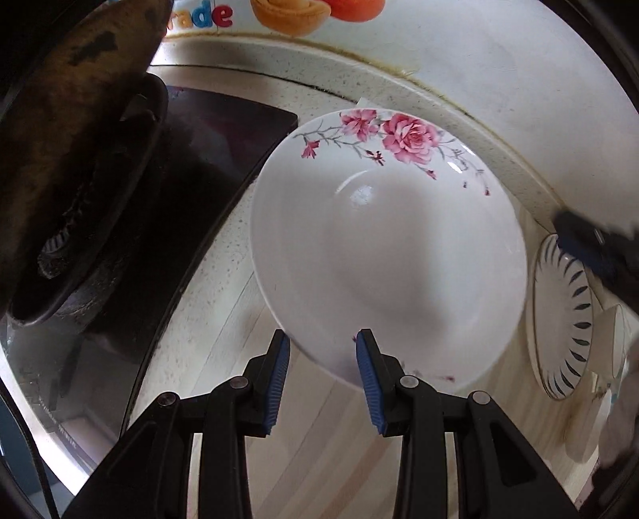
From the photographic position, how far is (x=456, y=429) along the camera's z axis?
6.1cm

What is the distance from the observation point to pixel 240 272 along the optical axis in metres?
0.17

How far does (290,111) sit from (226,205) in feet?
0.40

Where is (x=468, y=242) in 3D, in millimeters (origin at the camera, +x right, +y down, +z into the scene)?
(128, -26, 185)

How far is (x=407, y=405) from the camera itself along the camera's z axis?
0.07m

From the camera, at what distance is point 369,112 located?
0.17 metres

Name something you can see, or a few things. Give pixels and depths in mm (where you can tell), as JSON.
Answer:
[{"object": "small white cup", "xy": [611, 339]}, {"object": "pale wood-look bench", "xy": [320, 439], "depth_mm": 150}]

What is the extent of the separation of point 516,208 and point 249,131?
31.1 cm

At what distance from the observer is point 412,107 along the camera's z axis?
210 mm

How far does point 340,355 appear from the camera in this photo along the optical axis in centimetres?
13.3

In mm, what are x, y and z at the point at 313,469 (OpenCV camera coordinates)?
(-7, 150, 143)

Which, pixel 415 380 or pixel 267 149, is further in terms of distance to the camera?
pixel 267 149

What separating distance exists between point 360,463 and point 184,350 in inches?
6.29

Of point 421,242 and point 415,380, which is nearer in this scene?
point 415,380

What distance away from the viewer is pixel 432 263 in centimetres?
18.2

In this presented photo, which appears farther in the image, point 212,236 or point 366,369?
point 212,236

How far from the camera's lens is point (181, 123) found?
18.5 cm

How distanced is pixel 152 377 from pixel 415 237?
235mm
